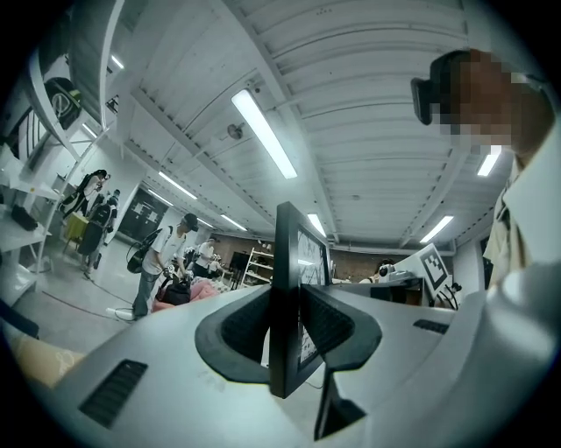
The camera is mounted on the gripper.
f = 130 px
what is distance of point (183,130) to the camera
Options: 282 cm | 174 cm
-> 174 cm
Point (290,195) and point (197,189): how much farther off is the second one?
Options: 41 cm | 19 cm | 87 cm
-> 87 cm
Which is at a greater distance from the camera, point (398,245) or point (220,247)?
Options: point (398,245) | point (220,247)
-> point (220,247)
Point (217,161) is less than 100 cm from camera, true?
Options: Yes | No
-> No
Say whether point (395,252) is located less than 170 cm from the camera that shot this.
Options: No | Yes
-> No
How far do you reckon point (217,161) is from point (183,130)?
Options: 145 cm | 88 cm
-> 88 cm
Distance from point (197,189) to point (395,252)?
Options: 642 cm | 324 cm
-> 642 cm
